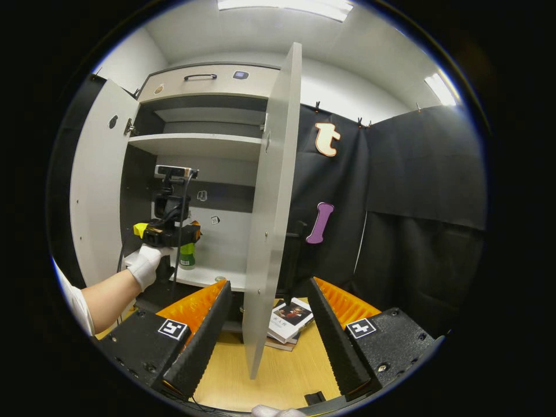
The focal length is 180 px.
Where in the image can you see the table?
[277,382]

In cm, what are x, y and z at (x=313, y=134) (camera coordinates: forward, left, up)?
(101.1, -23.4, 54.1)

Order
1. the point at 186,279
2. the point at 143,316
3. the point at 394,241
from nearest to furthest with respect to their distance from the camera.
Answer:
1. the point at 143,316
2. the point at 186,279
3. the point at 394,241

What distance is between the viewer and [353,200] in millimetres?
1096

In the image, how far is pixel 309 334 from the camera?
0.513m

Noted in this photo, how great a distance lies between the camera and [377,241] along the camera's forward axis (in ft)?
3.222

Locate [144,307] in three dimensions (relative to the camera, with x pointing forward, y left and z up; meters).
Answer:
(0.376, 0.482, -0.396)

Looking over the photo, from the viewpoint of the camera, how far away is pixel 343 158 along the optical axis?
105.2 cm

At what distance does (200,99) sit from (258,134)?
294 mm

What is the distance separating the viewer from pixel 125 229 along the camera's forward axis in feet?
1.324

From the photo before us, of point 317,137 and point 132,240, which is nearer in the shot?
point 132,240

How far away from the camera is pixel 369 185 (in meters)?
1.075

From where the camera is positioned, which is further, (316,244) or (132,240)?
(316,244)

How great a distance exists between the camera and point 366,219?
3.638 feet

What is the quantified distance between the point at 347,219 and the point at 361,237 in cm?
19.4

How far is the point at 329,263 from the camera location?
3.652 feet

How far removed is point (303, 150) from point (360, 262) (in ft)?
3.052

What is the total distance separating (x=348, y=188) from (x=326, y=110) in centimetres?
65.4
